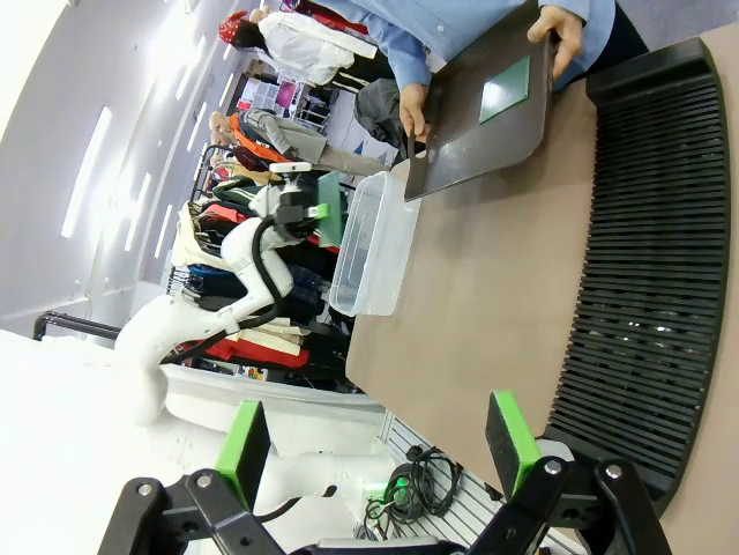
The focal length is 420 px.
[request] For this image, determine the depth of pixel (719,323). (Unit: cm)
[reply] 26.9 cm.
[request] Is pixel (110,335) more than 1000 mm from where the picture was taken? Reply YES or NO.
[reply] YES
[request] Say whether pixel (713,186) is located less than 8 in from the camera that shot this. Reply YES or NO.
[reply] NO
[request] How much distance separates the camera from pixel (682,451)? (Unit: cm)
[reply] The depth is 26.8 cm.
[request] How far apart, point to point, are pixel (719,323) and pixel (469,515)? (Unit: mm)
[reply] That's roughly 627 mm.
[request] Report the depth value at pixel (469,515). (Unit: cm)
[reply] The camera is 72.1 cm from pixel (469,515).
